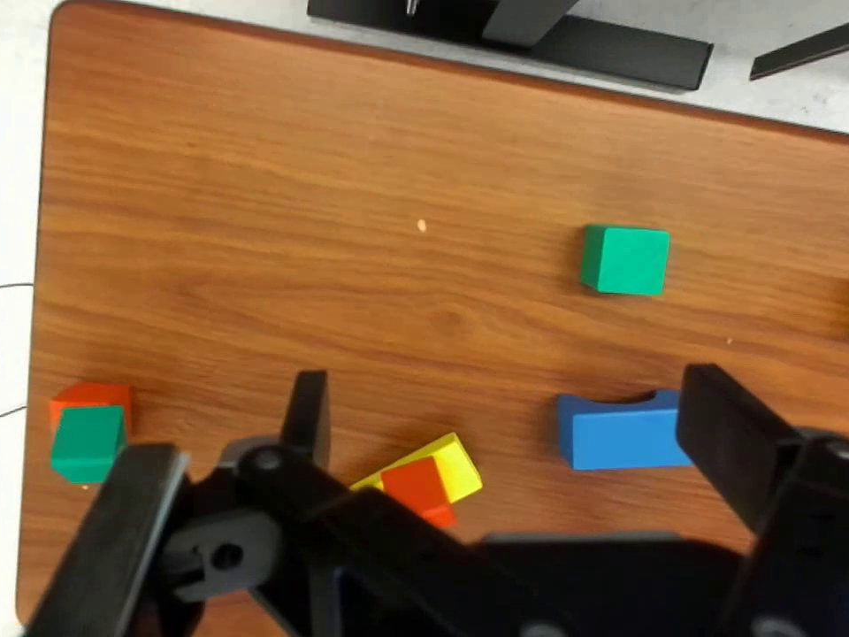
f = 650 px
How wide do my fingers need to spread to hold the green cube at (627, 250)? Report lengths in mm.

~38 mm

